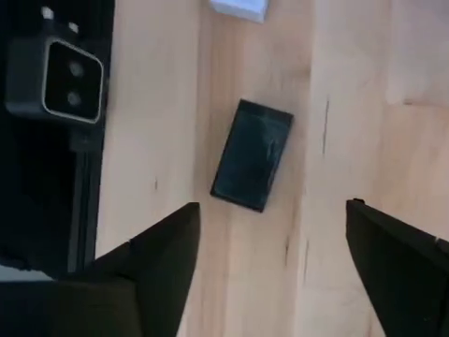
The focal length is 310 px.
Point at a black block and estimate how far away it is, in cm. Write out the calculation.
Location: (253, 155)
Edges: (236, 204), (267, 107)
Size in pixels = sqrt((267 - 236)**2 + (204 - 107)**2) = 102 px
True size ~ 6.0 cm
Distance from the camera = focal length * true size / size in pixels = 310 * 6.0 / 102 = 18.2 cm
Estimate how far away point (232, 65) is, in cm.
20.1
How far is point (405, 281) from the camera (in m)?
0.073
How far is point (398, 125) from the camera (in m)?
0.183
